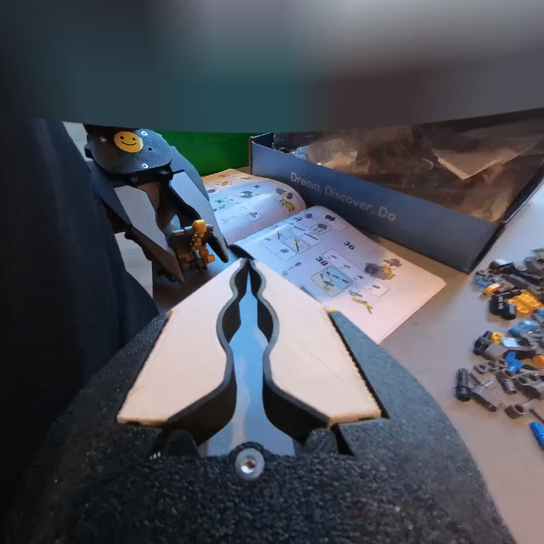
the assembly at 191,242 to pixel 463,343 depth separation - 3.7 cm.
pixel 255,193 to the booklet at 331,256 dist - 14.5 cm.
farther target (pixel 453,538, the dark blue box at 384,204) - The dark blue box at 384,204.
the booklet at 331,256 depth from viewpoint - 29.0 cm.
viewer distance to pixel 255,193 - 36.9 cm.
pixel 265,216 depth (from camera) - 34.1 cm.
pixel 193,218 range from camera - 27.0 cm.
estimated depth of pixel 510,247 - 31.9 cm.
